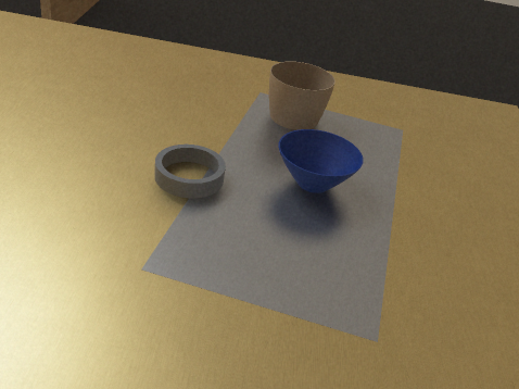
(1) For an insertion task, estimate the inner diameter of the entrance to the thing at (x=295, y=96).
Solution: 4 inches
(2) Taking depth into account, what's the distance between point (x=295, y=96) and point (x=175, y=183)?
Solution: 10 inches
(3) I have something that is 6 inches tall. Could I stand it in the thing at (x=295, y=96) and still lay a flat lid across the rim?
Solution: no
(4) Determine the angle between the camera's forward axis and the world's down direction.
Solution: 54°
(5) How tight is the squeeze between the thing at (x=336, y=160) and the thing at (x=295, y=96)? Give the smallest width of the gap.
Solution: 3 inches
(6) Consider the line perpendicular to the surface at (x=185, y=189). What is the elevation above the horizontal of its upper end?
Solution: 0°
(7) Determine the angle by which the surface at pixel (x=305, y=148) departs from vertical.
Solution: 34°
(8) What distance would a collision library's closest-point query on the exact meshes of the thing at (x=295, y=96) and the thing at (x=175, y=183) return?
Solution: 7 inches
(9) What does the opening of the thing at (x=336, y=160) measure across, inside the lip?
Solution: 4 inches
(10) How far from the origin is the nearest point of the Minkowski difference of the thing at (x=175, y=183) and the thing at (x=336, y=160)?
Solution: 3 inches
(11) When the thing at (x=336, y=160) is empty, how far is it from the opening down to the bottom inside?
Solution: 2 inches
